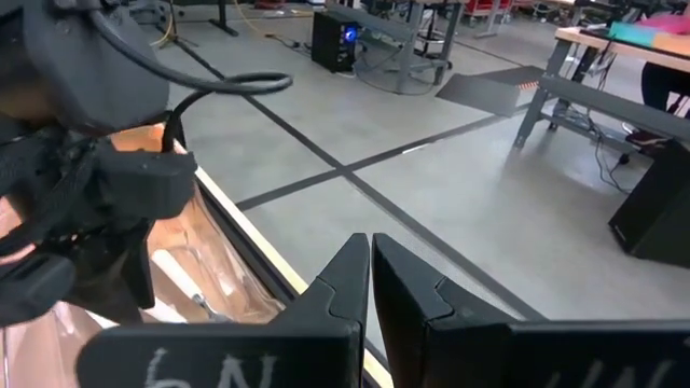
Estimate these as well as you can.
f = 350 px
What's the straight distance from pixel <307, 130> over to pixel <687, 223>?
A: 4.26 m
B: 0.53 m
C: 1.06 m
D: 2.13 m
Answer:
D
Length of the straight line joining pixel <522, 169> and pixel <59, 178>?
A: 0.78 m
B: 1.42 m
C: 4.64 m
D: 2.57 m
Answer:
D
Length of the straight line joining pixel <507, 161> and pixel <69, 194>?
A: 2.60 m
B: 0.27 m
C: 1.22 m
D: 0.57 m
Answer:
A
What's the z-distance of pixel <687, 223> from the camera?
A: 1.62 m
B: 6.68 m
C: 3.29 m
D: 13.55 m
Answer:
A
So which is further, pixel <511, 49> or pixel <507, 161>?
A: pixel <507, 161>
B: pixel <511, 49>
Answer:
B
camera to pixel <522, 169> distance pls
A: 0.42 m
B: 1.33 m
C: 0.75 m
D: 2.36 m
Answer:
D
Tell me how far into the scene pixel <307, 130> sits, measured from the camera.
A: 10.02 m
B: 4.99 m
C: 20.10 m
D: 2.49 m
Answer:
D
